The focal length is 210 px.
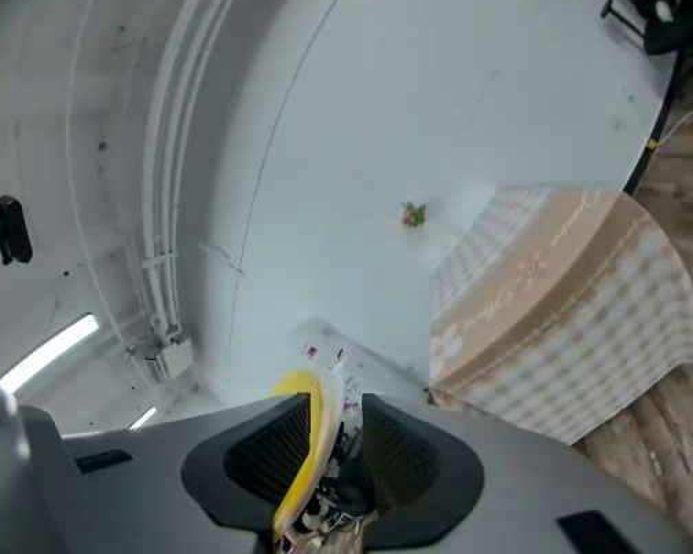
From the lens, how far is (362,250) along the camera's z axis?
1209 mm

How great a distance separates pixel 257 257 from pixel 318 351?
842mm

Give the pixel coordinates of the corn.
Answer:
[315, 455]

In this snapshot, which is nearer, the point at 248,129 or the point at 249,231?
the point at 248,129

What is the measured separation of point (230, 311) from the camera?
194.2cm

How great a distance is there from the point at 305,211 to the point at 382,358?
1.24m

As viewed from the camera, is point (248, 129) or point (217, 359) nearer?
point (248, 129)

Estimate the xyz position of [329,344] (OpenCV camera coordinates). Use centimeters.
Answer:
(-13.1, 52.1, 153.4)

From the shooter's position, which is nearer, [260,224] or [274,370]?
[260,224]

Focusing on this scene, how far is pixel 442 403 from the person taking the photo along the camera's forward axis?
470 mm

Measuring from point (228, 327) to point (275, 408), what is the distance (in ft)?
8.16

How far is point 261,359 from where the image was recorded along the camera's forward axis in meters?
2.21

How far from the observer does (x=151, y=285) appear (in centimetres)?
144.4

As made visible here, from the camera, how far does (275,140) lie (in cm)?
103.3

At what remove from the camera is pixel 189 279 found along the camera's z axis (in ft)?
6.47

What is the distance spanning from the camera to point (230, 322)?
205.2 cm

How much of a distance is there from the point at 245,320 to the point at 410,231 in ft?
5.74

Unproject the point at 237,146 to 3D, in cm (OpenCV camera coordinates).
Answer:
(-68.7, -84.7, 110.9)
